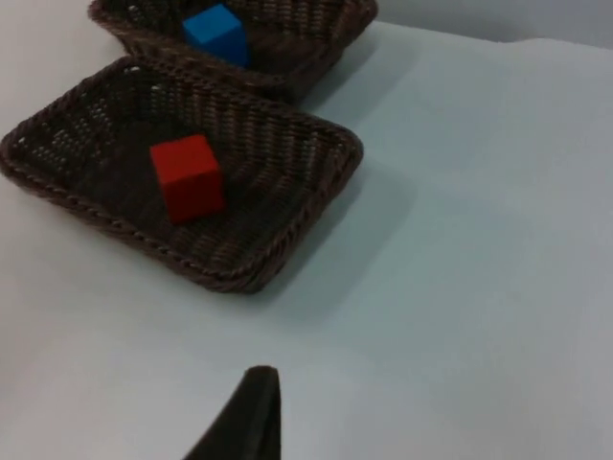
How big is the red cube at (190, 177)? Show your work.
Actual size ~ 6.8 cm
Edges: (179, 140), (201, 215)
Apparent size = sqrt((201 - 179)**2 + (215 - 140)**2) = 78 px
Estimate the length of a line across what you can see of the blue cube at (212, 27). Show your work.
Actual size ~ 6.6 cm
Edges: (189, 18), (246, 42)
Apparent size = sqrt((246 - 189)**2 + (42 - 18)**2) = 62 px
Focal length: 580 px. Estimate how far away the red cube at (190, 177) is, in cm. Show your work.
Distance = focal length * actual size / apparent size = 580 * 6.8 / 78 = 50.6 cm
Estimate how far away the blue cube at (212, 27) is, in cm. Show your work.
Distance = focal length * actual size / apparent size = 580 * 6.6 / 62 = 61.7 cm
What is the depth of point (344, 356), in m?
0.43
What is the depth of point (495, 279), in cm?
47.4
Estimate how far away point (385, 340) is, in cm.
44.1
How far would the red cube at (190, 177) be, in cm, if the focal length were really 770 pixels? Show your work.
Distance = focal length * actual size / apparent size = 770 * 6.8 / 78 = 67.1 cm
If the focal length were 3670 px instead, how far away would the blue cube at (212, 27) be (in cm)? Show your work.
Distance = focal length * actual size / apparent size = 3670 * 6.6 / 62 = 390.7 cm
